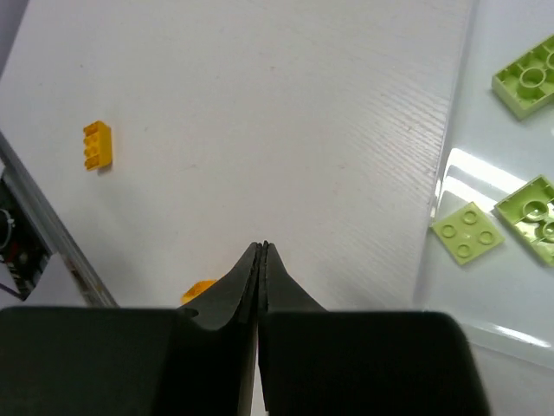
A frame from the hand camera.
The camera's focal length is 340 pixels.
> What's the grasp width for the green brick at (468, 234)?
3.2 cm
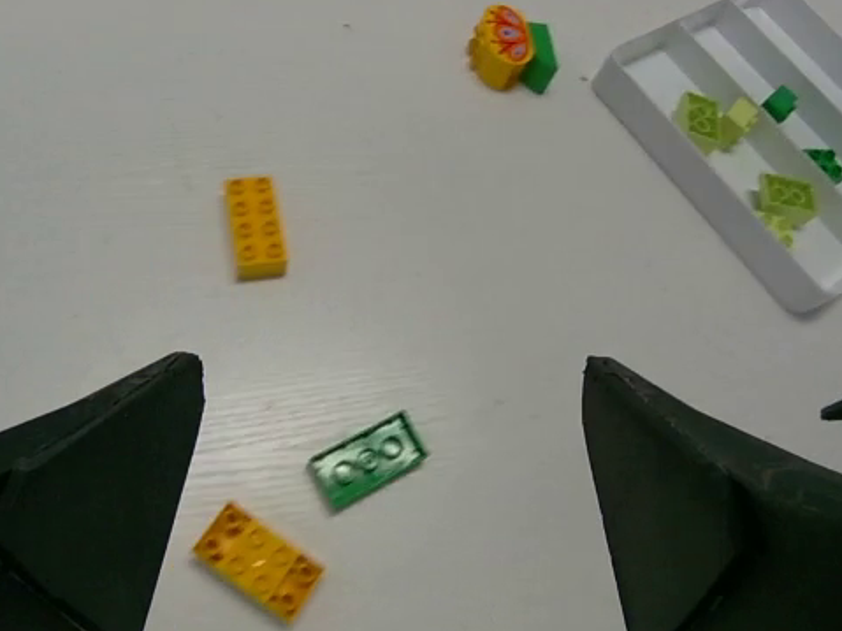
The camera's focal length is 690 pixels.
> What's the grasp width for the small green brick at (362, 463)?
3.3 cm
